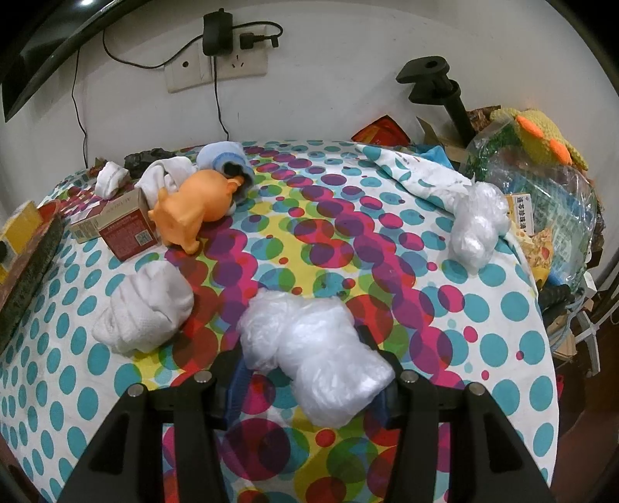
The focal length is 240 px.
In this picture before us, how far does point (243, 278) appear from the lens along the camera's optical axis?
15.8 cm

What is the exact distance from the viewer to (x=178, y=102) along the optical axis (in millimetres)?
284

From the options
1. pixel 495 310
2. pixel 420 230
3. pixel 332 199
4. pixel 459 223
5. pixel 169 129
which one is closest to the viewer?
pixel 495 310

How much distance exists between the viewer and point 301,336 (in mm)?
87

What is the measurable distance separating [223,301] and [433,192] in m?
0.216

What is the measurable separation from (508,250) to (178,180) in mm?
317

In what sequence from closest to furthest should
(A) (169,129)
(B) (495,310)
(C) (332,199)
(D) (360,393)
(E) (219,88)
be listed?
(D) (360,393)
(B) (495,310)
(C) (332,199)
(E) (219,88)
(A) (169,129)

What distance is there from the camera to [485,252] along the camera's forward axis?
0.141 m

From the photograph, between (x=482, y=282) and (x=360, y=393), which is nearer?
(x=360, y=393)

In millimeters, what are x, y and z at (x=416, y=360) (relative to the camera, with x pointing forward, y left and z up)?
(116, -62, -52)

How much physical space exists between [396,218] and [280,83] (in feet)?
0.885

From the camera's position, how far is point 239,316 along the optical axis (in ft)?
0.451

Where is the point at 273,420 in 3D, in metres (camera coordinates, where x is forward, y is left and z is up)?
(0.098, 0.015, -0.074)

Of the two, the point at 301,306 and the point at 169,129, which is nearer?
the point at 301,306

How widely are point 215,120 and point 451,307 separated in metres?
0.406

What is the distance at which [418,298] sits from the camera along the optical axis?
14.3 centimetres

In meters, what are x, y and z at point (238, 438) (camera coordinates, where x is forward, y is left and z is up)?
(0.090, 0.032, -0.083)

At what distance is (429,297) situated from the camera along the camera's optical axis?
0.144 meters

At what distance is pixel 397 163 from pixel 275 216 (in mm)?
157

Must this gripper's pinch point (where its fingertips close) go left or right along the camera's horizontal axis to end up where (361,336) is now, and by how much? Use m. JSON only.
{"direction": "right", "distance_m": 0.022}

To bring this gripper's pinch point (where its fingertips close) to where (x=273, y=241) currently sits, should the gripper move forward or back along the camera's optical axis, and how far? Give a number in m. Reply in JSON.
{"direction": "forward", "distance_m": 0.052}

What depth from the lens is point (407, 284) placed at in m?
0.151

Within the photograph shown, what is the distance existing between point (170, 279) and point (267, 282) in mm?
62

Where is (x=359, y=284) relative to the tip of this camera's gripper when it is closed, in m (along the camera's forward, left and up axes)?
(0.023, -0.034, 0.026)

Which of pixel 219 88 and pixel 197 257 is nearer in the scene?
pixel 197 257

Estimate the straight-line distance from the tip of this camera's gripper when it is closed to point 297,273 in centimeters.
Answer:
4.4

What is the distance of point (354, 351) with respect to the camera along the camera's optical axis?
78 millimetres
